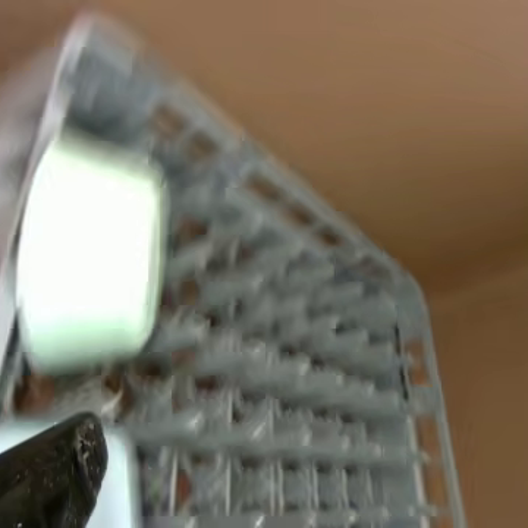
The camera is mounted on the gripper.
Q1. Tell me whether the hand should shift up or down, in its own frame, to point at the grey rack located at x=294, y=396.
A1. down

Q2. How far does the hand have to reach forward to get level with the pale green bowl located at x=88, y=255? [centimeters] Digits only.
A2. 11.6

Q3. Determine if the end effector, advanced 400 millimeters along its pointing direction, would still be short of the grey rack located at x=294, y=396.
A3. no

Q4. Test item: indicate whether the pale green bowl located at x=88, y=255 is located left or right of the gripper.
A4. left

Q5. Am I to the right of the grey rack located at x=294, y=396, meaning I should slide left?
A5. yes

